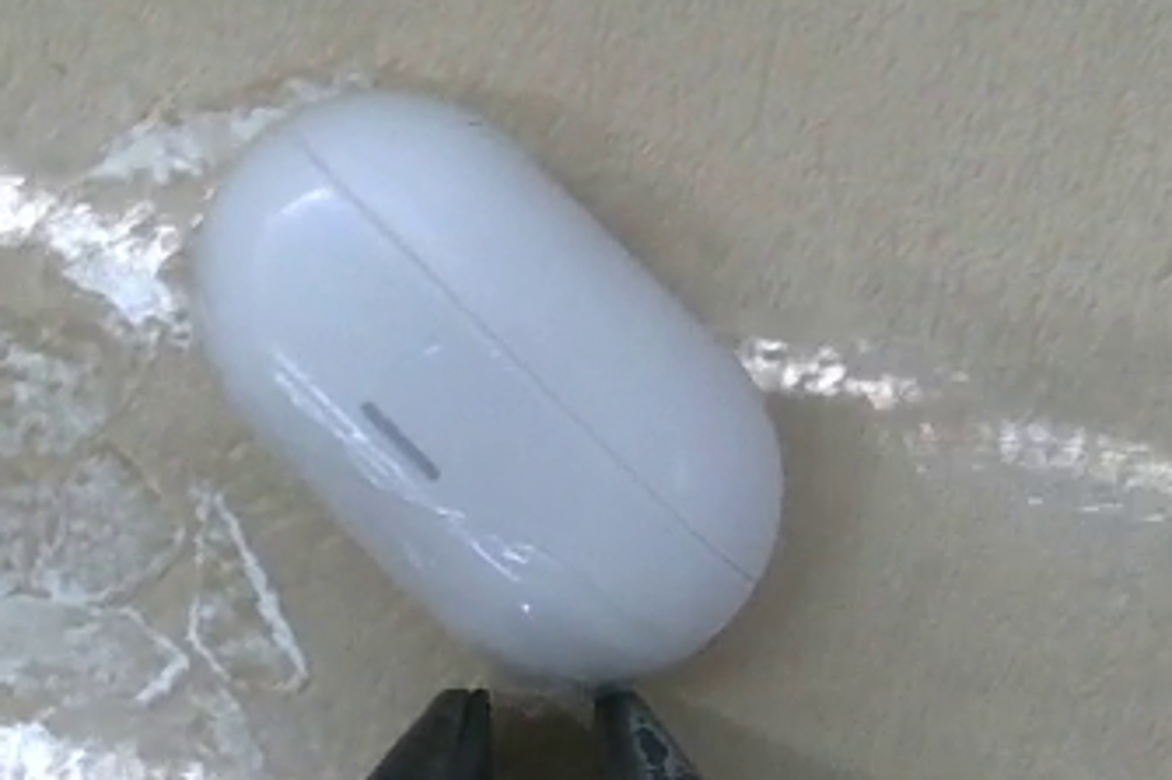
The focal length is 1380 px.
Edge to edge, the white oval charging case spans 1.5 inches.
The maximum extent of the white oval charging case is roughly 2.6 inches.
